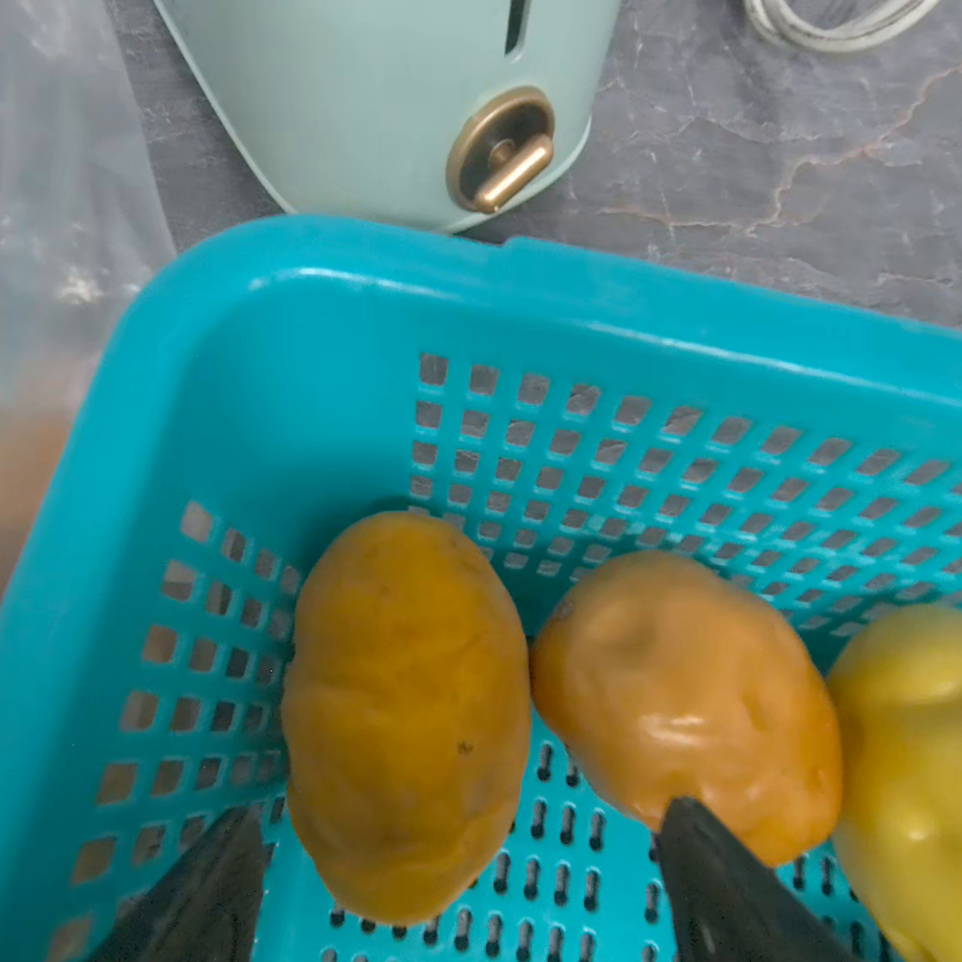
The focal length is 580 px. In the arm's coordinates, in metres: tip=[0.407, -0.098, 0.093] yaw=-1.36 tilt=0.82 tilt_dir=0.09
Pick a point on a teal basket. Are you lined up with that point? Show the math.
Teal basket: at (589, 404)
Where the gripper would land if it went straight down: (441, 821)
Offset right in the image ≈ 0.031 m
Offset up in the image ≈ 0.079 m
Image right, in the arm's axes = (cos(yaw), sin(yaw)) = (cos(-1.36), sin(-1.36)) = (0.209, -0.978)
Image up, in the arm's axes = (-sin(yaw), cos(yaw)) = (0.978, 0.209)
Move = offset right · image right + offset up · image up = 0.031 · (0.209, -0.978) + 0.079 · (0.978, 0.209) = (0.084, -0.014) m
Target = tip + move = (0.407, -0.098) + (0.084, -0.014) = (0.491, -0.112) m
Length of the move = √(0.084² + (-0.014)²) = 0.085 m
Lined up (within 0.02 m)? 0.085 ≥ 0.02, so no
